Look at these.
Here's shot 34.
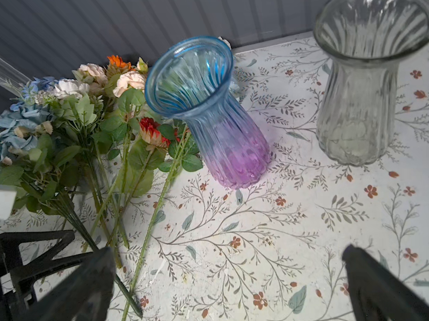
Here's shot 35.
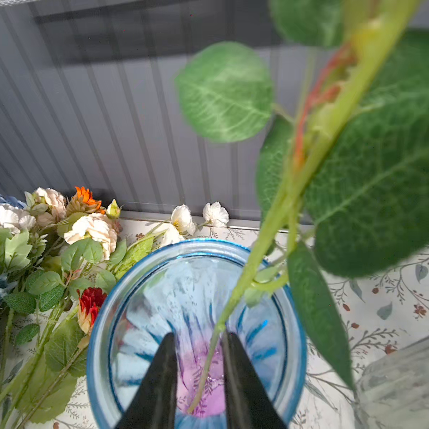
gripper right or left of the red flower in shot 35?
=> right
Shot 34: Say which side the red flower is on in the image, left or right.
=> left
